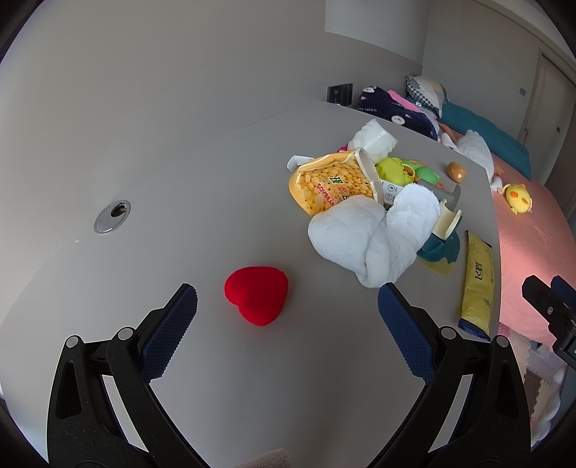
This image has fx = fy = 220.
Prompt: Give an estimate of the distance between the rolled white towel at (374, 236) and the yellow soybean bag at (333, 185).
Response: 7.3 cm

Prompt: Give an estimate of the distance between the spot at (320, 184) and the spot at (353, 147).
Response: 8.2 cm

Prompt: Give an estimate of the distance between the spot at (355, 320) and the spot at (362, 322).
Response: 0.6 cm

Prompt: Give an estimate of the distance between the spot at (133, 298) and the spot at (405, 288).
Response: 25.0 cm

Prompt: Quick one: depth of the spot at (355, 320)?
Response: 15.9 cm

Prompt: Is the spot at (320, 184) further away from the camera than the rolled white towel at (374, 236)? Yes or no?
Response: yes

